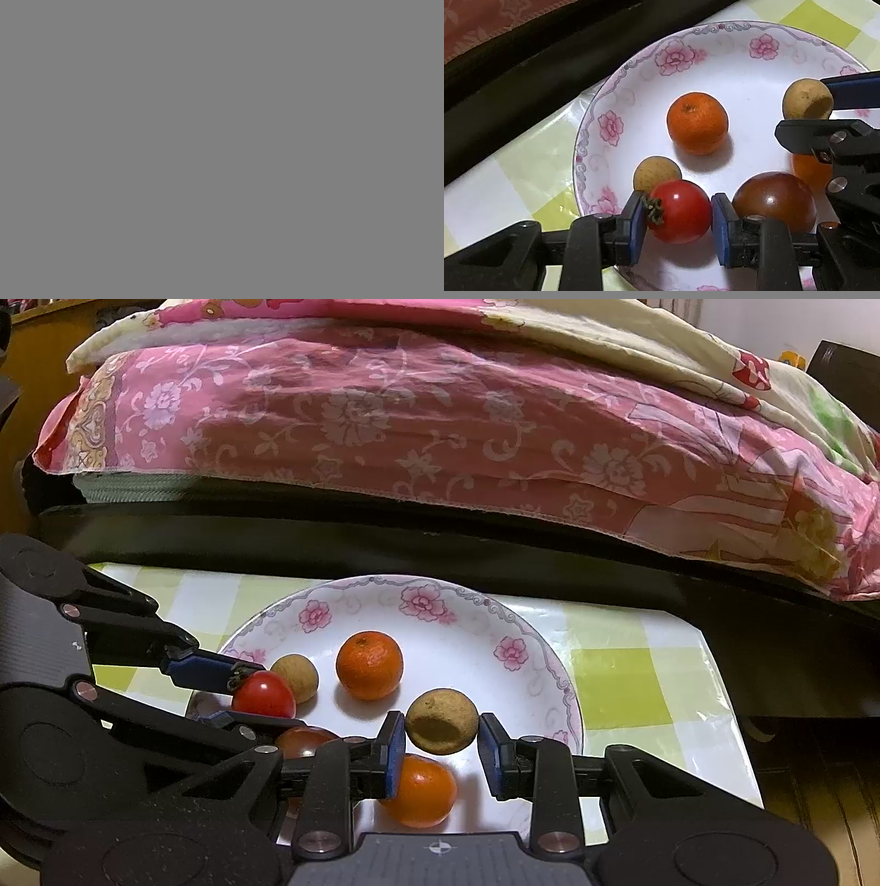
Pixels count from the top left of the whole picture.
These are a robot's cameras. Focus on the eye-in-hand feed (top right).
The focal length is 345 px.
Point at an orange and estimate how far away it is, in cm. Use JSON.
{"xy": [698, 122], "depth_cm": 18.1}
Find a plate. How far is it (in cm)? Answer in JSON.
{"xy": [594, 122], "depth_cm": 19.0}
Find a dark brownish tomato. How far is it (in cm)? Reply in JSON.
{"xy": [774, 200], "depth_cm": 13.8}
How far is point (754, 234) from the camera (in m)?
0.11
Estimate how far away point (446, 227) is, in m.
0.18
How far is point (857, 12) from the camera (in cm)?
26.7
